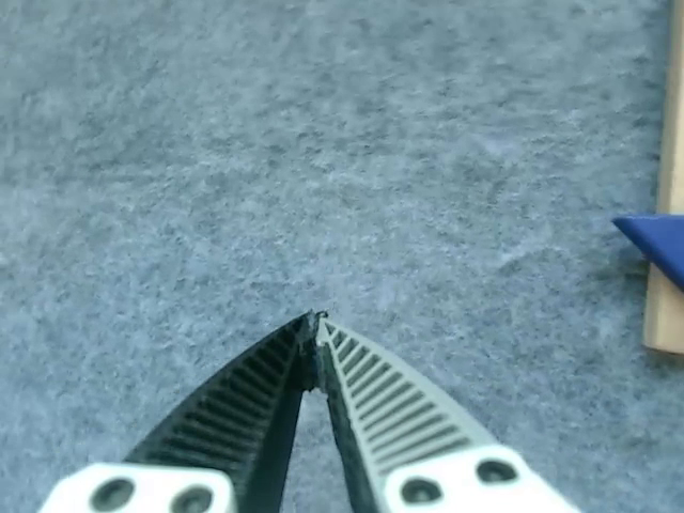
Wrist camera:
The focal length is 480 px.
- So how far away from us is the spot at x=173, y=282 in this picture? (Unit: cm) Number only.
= 16.9
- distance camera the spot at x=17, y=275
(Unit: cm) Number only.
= 18.2
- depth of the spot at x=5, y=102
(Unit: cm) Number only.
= 18.8
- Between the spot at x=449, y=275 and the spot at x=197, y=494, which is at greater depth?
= spot at x=449, y=275
